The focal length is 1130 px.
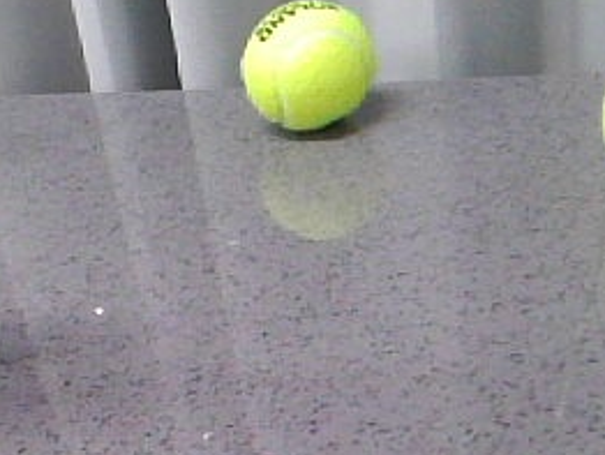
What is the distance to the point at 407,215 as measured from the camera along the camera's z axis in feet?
1.695

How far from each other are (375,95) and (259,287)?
213mm

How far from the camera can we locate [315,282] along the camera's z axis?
47.3 cm

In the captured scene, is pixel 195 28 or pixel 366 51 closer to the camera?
pixel 366 51

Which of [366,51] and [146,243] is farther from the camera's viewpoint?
[366,51]

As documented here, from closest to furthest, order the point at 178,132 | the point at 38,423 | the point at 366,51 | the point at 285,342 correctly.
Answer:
the point at 38,423 → the point at 285,342 → the point at 366,51 → the point at 178,132

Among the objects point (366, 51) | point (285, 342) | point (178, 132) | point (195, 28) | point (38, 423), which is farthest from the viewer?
point (195, 28)

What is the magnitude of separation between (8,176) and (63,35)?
0.578 feet

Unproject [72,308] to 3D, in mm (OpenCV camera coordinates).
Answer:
(-98, 34, 478)

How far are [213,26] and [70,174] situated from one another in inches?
6.00

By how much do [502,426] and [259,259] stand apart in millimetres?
157

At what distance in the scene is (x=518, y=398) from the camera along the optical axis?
1.267 ft

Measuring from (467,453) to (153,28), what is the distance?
1.498 ft

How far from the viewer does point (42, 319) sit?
1.552 feet

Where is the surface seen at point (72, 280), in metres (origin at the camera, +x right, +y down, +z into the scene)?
(-0.102, 0.023, 0.503)

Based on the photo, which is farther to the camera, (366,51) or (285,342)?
(366,51)

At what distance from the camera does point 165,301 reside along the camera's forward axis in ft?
1.557

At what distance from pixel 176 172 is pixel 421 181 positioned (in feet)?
0.427

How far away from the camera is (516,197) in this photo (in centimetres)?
51.9

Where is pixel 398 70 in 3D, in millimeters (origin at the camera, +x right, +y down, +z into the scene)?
(54, -90, 691)

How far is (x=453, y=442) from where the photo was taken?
0.369 metres

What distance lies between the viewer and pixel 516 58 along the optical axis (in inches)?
27.63

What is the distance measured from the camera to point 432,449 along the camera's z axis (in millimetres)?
367
